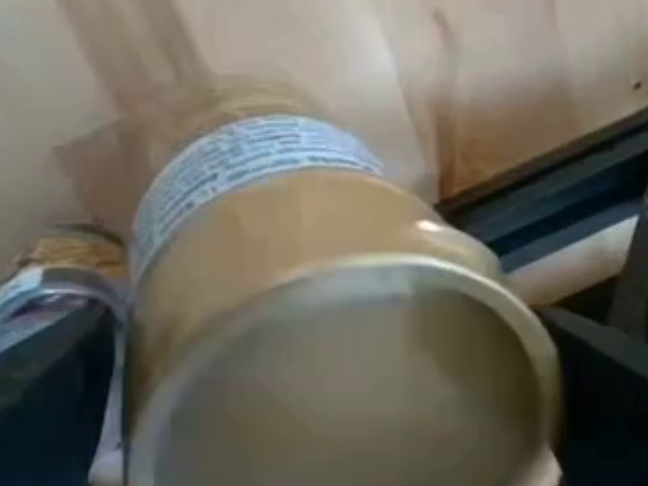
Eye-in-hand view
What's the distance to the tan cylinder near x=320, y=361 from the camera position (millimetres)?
81 millimetres

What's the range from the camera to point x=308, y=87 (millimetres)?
176 millimetres

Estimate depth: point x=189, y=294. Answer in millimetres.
80 millimetres

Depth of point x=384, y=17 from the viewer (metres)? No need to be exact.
0.17 metres

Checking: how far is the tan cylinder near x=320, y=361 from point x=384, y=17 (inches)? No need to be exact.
5 inches

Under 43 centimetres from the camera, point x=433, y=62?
Yes

